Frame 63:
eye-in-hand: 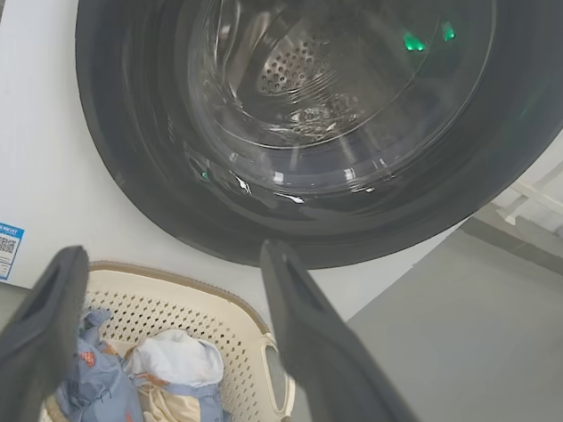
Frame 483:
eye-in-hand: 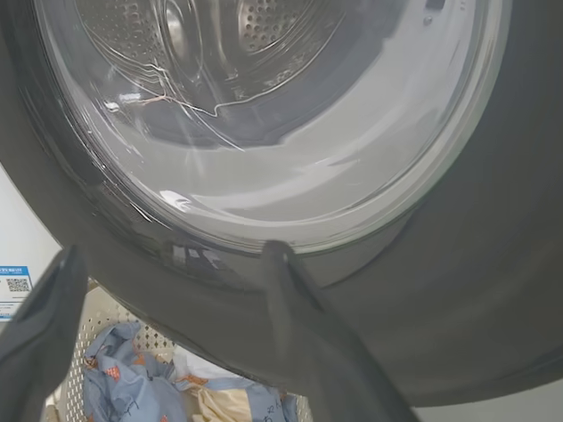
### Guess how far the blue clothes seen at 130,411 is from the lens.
It's about 44.3 cm away.

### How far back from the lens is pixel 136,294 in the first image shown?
Roughly 56.4 cm.

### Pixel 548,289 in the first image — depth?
Close to 181.1 cm.

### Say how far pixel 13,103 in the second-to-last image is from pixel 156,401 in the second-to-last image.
Around 38.7 cm, point to point.

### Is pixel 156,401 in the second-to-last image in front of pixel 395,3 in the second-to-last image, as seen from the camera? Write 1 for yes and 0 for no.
0

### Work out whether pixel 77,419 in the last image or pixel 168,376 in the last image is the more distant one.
Looks like pixel 168,376 in the last image.

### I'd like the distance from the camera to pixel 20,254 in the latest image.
That's 47.8 cm.

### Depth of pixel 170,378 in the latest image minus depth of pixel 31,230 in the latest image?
Pixel 170,378 in the latest image sits 7.0 cm further back.

